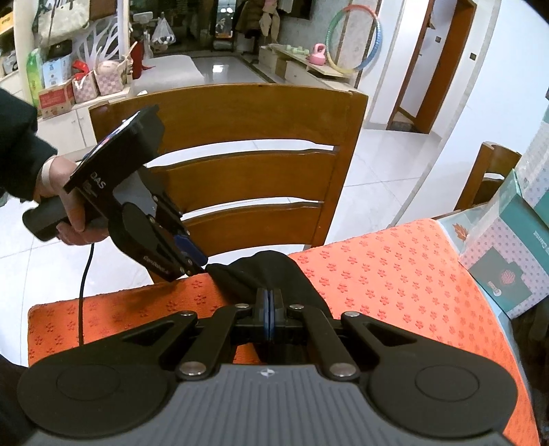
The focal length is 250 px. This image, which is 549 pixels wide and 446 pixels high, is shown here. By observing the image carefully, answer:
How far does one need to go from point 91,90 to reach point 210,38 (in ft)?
12.004

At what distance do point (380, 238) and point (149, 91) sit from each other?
202.6 centimetres

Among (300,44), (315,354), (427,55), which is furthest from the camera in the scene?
(300,44)

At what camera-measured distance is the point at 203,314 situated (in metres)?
0.225

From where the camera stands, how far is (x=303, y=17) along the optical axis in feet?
8.782

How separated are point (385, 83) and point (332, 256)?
2547 millimetres

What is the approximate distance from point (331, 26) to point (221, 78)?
1605mm

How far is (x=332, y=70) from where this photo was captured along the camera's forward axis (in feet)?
7.634

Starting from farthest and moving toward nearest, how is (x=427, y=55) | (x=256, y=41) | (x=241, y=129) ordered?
1. (x=256, y=41)
2. (x=427, y=55)
3. (x=241, y=129)

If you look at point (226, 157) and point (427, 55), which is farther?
point (427, 55)

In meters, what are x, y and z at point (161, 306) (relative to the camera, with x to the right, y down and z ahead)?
(-0.101, 0.071, 0.224)

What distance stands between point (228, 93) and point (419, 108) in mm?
3608

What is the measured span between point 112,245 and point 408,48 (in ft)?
9.488

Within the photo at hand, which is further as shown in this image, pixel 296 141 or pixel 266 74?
pixel 266 74

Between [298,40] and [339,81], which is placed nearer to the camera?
[339,81]

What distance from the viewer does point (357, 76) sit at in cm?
223.2

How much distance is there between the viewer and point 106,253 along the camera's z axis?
108.2 centimetres

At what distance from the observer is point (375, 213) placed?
154.0 cm

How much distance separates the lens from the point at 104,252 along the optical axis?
3.567ft

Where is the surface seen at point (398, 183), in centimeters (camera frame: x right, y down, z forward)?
(104.2, -39.0, 181.9)

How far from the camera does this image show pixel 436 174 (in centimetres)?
99.9

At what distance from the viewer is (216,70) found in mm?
3229

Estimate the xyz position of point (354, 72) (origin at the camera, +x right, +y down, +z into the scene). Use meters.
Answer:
(0.930, -1.698, 2.224)
